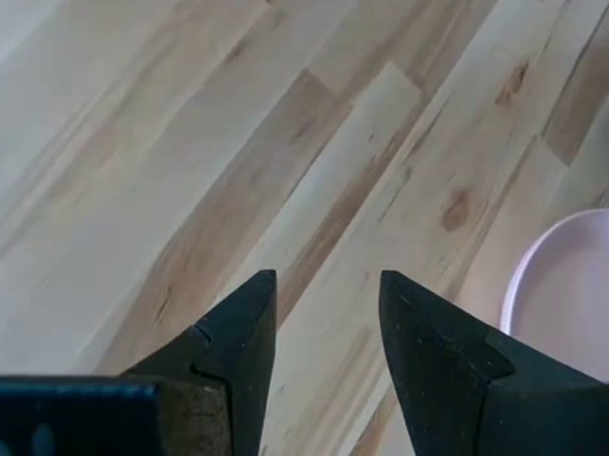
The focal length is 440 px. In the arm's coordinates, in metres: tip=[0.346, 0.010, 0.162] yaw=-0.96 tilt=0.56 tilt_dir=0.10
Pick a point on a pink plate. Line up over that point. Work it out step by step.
Pink plate: at (601, 307)
Where the gripper would land: (227, 281)
Error right in the picture ≈ 0.308 m
Error up in the picture ≈ -0.024 m
Picture right, in the arm's axes = (cos(yaw), sin(yaw)) = (cos(-0.96), sin(-0.96)) = (0.574, -0.819)
Picture up, in the arm's axes = (-sin(yaw), cos(yaw)) = (0.819, 0.574)
Move = error right · picture right + error up · picture up = 0.308 · (0.574, -0.819) + (-0.024) · (0.819, 0.574) = (0.157, -0.266) m
New position = tip + move = (0.346, 0.010) + (0.157, -0.266) = (0.503, -0.256) m
Length of the move = √(0.157² + (-0.266)²) = 0.309 m
Lined up already (within 0.02 m)? 0.309 ≥ 0.02, so no
